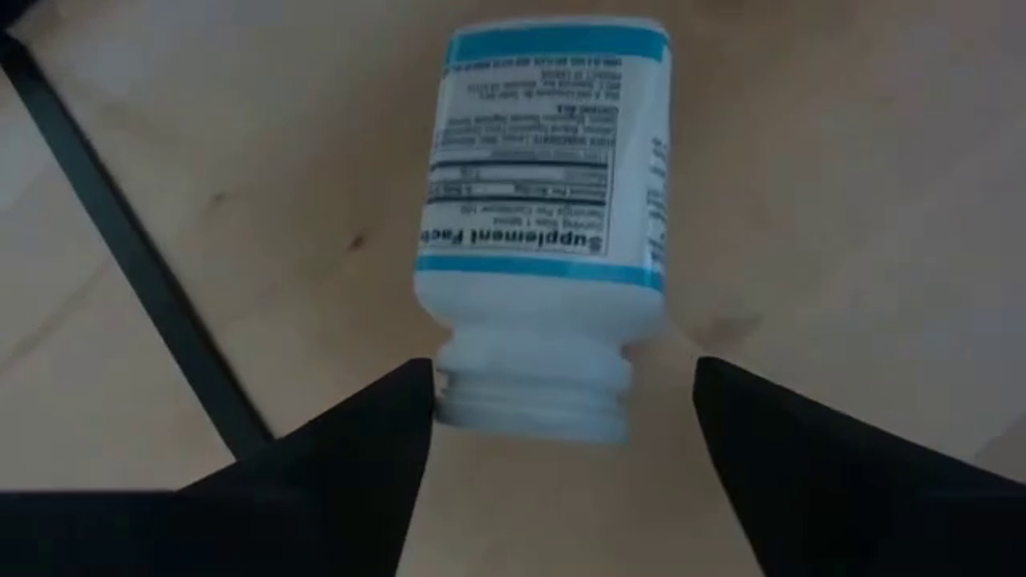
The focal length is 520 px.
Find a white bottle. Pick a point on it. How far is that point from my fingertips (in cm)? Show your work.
Where the fingertips would meet: pixel (565, 383), depth ≈ 11.0 cm
White bottle: pixel (539, 258), depth ≈ 9.0 cm
Ahead = object depth − fingertip depth = 9.0 − 11.0 = -2.0 cm
Right of the fingertips ≈ -0.6 cm
Down from the fingertips ≈ -2.5 cm
Straight-line distance = √(ahead² + right² + down²) = √((-2.0)² + (-0.6)² + (-2.5)²) = 3.3 cm
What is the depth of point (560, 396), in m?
0.091
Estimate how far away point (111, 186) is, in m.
0.170
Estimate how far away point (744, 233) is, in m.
0.125
